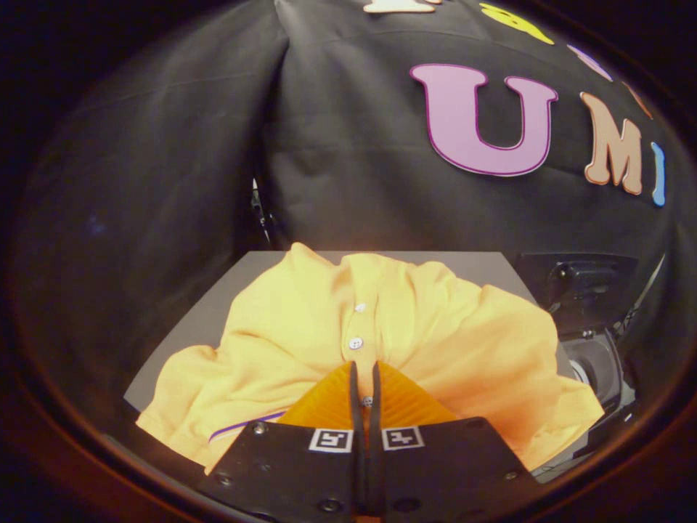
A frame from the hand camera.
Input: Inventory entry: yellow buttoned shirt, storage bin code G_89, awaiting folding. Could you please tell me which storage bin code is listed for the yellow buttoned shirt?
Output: G_89
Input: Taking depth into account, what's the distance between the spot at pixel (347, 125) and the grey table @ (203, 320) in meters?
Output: roughly 0.471 metres
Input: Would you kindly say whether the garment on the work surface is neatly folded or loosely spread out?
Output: Loosely spread out, with wrinkles
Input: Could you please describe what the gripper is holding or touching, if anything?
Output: The gripper's fingertips are over the front of the yellow garment, near its buttons, but it isn't clear whether they are touching it.
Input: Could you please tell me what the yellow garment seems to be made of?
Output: Soft woven or knitted fabric
